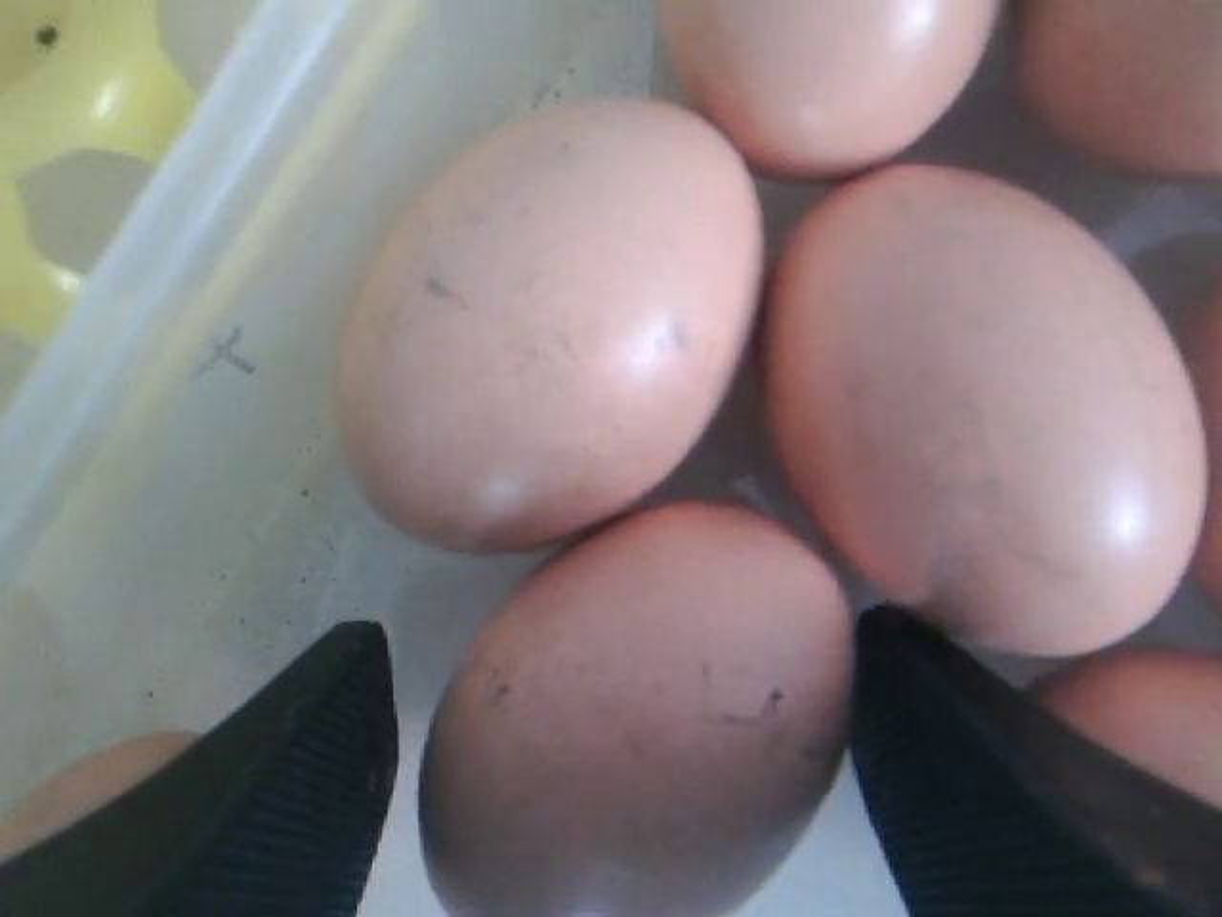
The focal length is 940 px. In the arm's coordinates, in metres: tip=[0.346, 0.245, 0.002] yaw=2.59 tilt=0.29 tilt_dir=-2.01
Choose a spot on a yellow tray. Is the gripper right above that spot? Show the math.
Yellow tray: pixel (46, 115)
Where the gripper would land: (619, 686)
Error right in the picture ≈ -0.065 m
Error up in the picture ≈ 0.067 m
Picture right, in the arm's axes = (cos(yaw), sin(yaw)) = (cos(2.59), sin(2.59)) = (-0.852, 0.524)
Picture up, in the arm's axes = (-sin(yaw), cos(yaw)) = (-0.524, -0.852)
Move = error right × picture right + error up × picture up = -0.065 × (-0.852, 0.524) + 0.067 × (-0.524, -0.852) = (0.020, -0.091) m
Goal = tip + move = (0.346, 0.245) + (0.020, -0.091) = (0.366, 0.154) m
Length of the move = √(0.020² + (-0.091)²) = 0.093 m
Lined up (within 0.02 m)? 0.093 ≥ 0.02, so no
